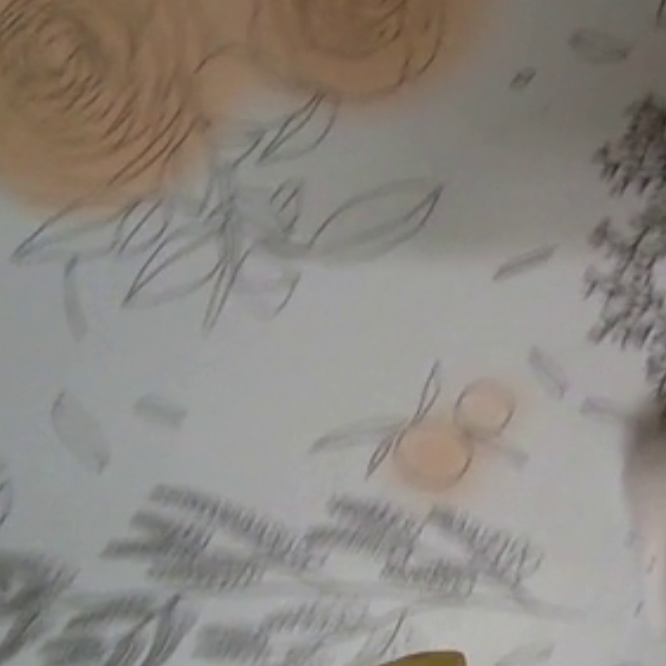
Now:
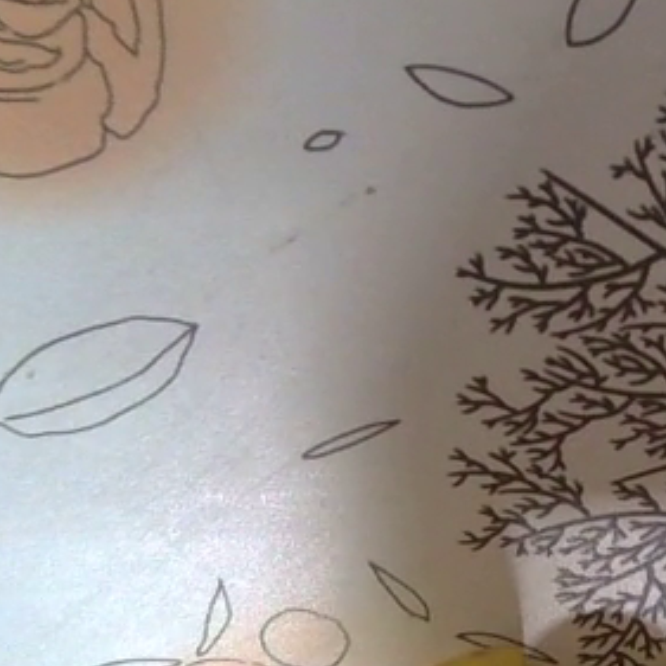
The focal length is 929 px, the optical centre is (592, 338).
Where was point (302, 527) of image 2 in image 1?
[489, 325]
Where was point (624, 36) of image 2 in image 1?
out of view
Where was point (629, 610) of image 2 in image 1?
out of view
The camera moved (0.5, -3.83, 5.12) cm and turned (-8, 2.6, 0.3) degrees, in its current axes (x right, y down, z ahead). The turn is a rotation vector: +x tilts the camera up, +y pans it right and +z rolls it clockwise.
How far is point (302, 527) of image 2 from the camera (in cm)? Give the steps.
In image 1: (489, 325)
Lens distortion: small
Without the rotation = (489, 325) rotated by (8, -2.6, -0.3) degrees = (444, 194)
Disparity in y = 194 − 527 = -333 px
Pixels from centre = 194 − 338 = -144 px
Depth = (focal length × move down − pixels from centre × move ahead) / disparity = (929 × (-3.83) − (-144) × 5.12) / (-333) = (-3558.07 − (-737.28)) / (-333) = -2820.79 / (-333) = 8.5 cm
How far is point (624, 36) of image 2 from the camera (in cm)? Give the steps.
In image 1: out of view, so can't triangulate
Depth ≈ 6.8 cm
